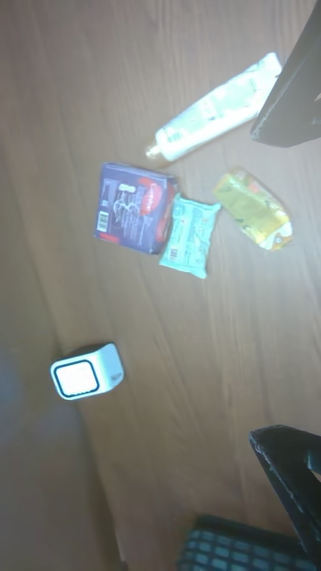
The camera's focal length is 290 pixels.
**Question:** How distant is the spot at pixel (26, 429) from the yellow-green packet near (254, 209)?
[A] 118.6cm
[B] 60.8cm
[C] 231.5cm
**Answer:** B

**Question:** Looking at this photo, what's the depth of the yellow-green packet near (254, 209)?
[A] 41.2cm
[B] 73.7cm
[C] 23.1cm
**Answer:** A

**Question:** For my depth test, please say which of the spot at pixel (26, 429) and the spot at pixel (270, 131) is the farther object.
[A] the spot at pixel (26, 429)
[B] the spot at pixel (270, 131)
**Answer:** A

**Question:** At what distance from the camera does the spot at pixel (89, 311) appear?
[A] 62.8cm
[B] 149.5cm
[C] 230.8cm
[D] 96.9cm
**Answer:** A

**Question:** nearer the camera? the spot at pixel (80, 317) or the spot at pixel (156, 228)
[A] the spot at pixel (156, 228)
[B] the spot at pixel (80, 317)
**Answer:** A

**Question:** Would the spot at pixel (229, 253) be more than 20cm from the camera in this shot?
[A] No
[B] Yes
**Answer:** B

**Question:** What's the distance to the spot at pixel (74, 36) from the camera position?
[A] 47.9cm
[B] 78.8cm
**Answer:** A

